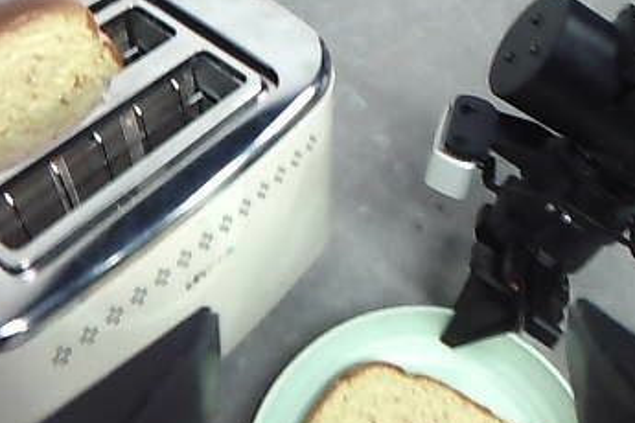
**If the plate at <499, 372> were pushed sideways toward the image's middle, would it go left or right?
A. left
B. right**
A

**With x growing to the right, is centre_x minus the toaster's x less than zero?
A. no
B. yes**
A

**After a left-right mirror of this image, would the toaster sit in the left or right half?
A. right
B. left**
A

